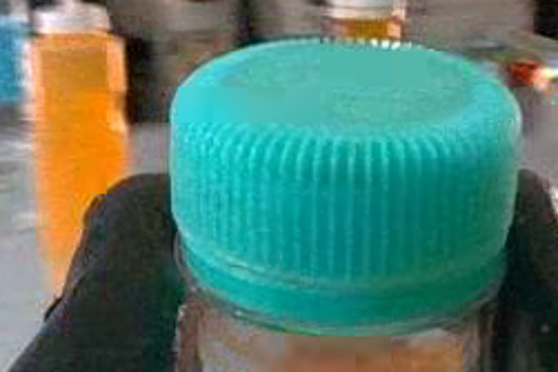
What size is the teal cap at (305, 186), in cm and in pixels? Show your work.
Real size ≈ 2.8 cm
Edge pixels: (169, 181), (515, 196)
Size in pixels = √((515 − 169)² + (196 − 181)²) = 346 px
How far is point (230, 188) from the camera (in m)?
0.07
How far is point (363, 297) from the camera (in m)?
0.07
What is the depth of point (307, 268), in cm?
6.7
